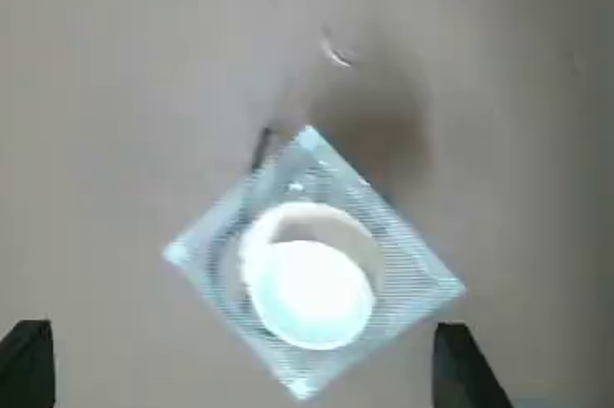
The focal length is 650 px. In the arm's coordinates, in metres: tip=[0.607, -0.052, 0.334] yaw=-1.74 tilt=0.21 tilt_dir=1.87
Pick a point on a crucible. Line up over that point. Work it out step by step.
Crucible: at (311, 287)
Going straight down, the gripper lands at: (361, 95)
Offset right in the picture ≈ -0.013 m
Offset up in the picture ≈ -0.081 m
Picture right, in the arm's axes = (cos(yaw), sin(yaw)) = (cos(-1.74), sin(-1.74)) = (-0.168, -0.986)
Picture up, in the arm's axes = (-sin(yaw), cos(yaw)) = (0.986, -0.168)
Move = offset right × picture right + offset up × picture up = -0.013 × (-0.168, -0.986) + (-0.081) × (0.986, -0.168) = (-0.078, 0.026) m
Goal = tip + move = (0.607, -0.052) + (-0.078, 0.026) = (0.529, -0.026) m
Length of the move = √((-0.078)² + 0.026²) = 0.082 m
Lined up before the move (within 0.02 m)? 0.082 ≥ 0.02, so no
